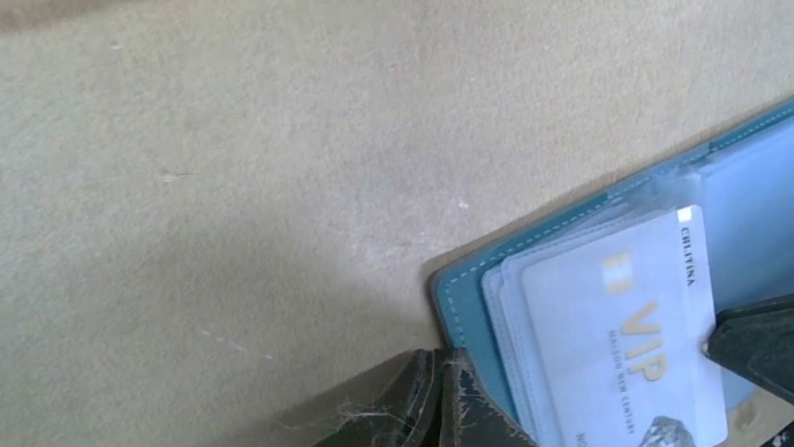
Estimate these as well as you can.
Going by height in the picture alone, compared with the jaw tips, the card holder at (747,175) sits higher.
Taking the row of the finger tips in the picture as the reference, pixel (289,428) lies below it.
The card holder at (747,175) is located 0.116 meters from the end effector's fingertips.
